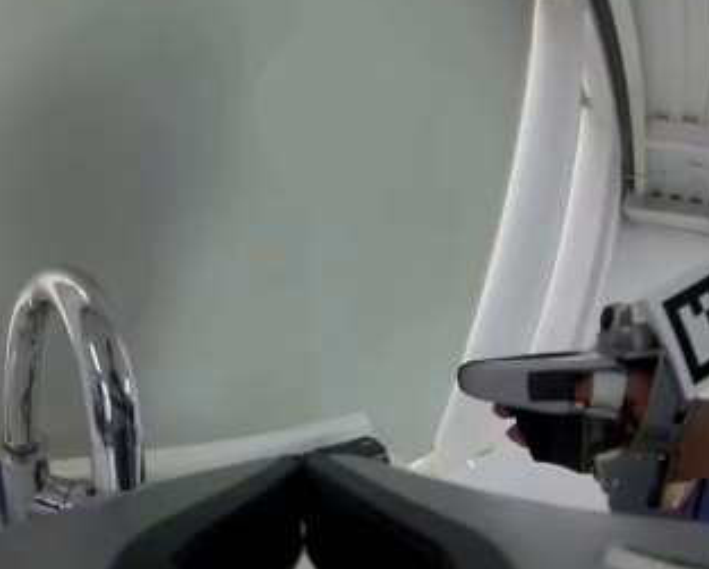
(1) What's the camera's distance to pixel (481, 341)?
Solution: Roughly 49.1 inches.
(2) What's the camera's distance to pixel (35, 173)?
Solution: Roughly 10.6 inches.
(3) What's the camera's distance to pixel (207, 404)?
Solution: Roughly 19.9 inches.
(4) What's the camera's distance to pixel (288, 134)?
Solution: Roughly 20.3 inches.
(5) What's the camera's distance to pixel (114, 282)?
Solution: Roughly 14.3 inches.
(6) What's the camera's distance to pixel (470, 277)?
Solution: Roughly 44.4 inches.
